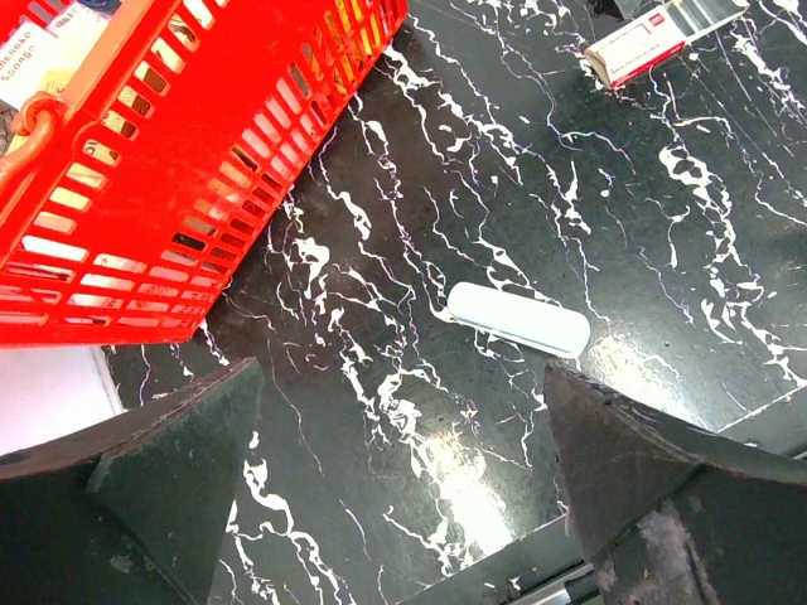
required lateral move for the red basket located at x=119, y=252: Left
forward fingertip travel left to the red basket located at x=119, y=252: 15 cm
